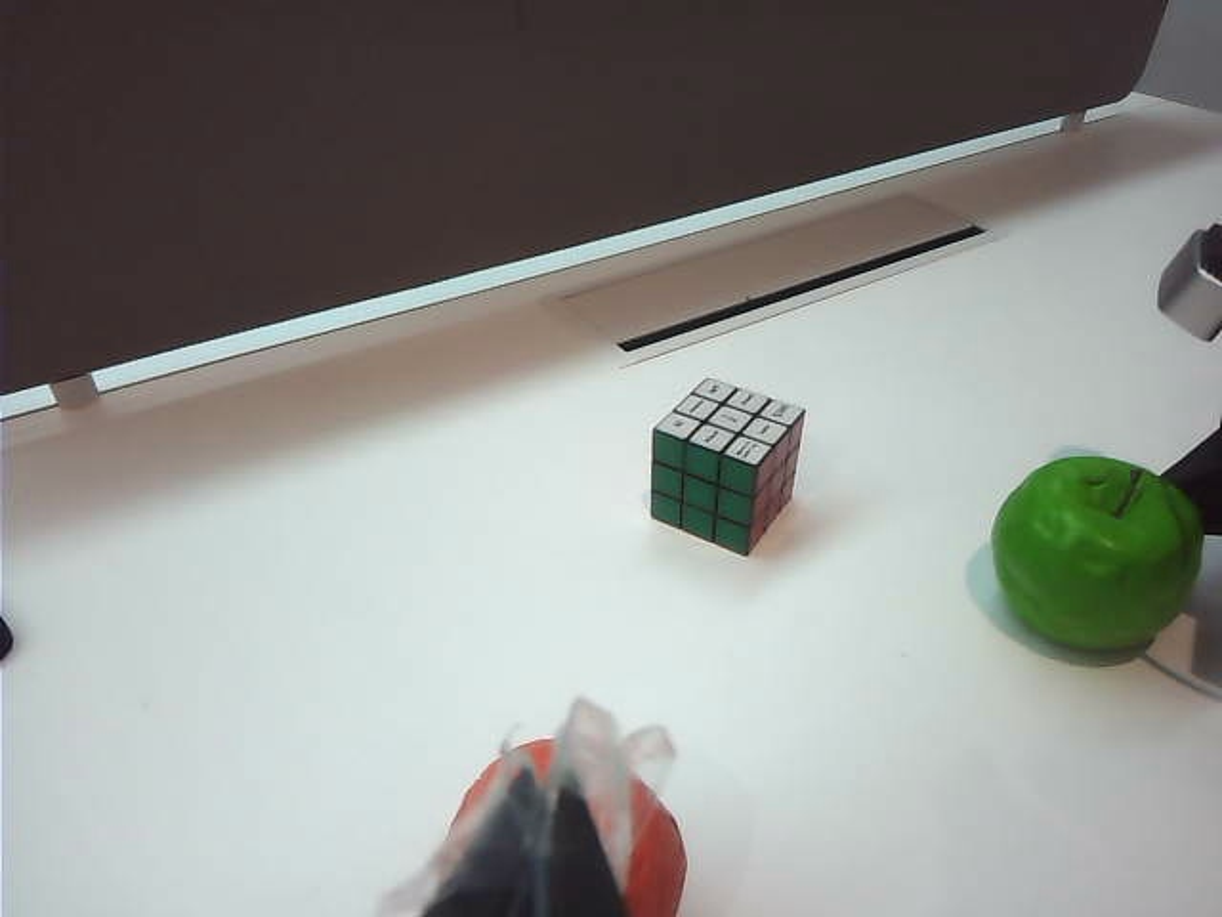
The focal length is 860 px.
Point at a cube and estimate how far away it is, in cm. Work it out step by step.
Pixel: (722, 476)
Opposite edges: (697, 534), (748, 390)
Size in the image = sqrt((748 - 697)**2 + (534 - 390)**2) = 153 px
Real size ~ 7.8 cm
Depth = focal length * real size / size in the image = 860 * 7.8 / 153 = 43.8 cm
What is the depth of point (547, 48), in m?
0.572
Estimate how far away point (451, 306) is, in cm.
64.3
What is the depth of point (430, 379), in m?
0.563
